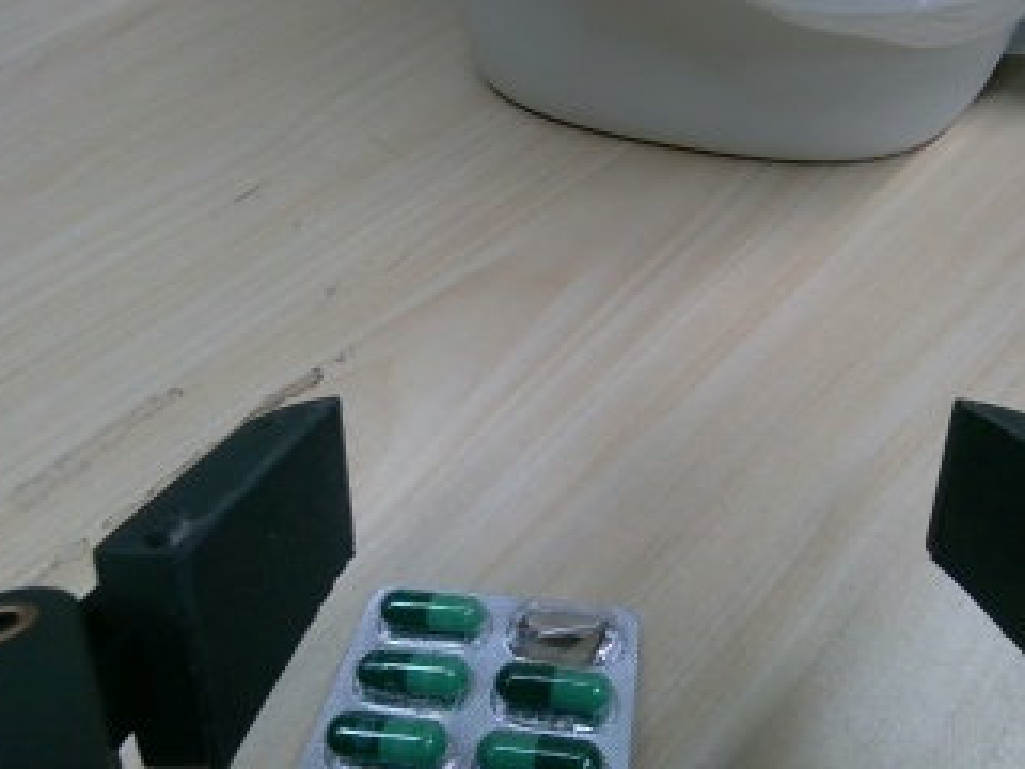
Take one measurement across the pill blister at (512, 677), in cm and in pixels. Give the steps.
Real span ≈ 5.6 cm
Opposite edges: (337, 677), (635, 677)
Span in pixels = 635 − 337 = 298 px
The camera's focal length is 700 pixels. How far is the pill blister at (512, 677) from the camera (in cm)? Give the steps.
Distance from the camera = focal length × real span / span in pixels = 700 × 5.6 / 298 = 13.2 cm
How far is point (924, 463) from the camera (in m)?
0.157
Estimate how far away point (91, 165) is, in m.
0.242
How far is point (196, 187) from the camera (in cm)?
23.0
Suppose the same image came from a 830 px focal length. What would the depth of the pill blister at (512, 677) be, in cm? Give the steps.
Distance from the camera = focal length × real span / span in pixels = 830 × 5.6 / 298 = 15.6 cm
